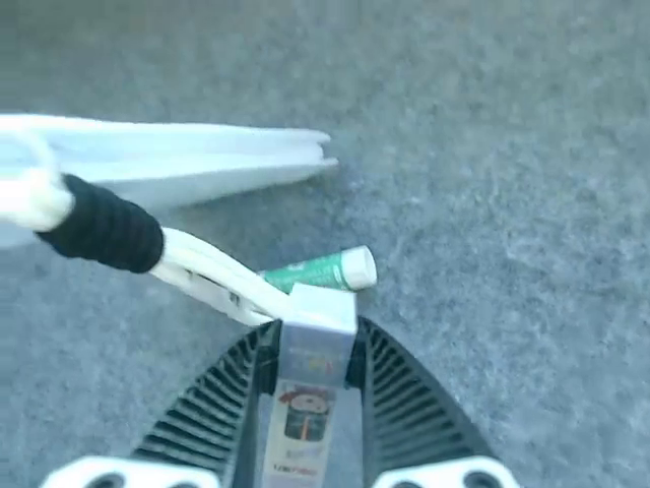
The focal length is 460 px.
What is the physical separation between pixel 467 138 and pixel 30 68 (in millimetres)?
447

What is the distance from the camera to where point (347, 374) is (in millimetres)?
120

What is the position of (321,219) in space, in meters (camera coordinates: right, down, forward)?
(-0.009, -0.015, 0.274)

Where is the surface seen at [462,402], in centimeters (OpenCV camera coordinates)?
(5.8, 7.3, 21.2)

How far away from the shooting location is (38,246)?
0.364 m

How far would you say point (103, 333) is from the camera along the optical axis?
31.1 centimetres

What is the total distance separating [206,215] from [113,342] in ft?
0.341

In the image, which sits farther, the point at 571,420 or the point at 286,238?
the point at 286,238

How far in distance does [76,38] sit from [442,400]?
19.67 inches

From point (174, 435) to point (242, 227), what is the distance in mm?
220

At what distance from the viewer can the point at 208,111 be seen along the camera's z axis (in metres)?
0.340

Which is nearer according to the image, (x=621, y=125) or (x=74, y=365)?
(x=621, y=125)

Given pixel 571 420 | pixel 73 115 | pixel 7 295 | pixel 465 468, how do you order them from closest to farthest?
pixel 465 468 < pixel 571 420 < pixel 7 295 < pixel 73 115

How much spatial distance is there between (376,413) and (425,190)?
0.586 feet

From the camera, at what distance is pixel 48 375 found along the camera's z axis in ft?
1.037

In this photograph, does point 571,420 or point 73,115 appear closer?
point 571,420

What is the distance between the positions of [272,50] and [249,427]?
302 mm

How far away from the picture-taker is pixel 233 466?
0.078 metres

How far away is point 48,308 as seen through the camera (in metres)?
0.337

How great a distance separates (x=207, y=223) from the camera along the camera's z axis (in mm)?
309

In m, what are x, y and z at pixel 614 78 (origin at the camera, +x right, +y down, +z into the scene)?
(0.141, -0.084, 0.233)

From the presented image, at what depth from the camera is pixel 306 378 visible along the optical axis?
0.120m

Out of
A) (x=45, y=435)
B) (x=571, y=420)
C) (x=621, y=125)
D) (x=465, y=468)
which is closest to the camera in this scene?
(x=465, y=468)
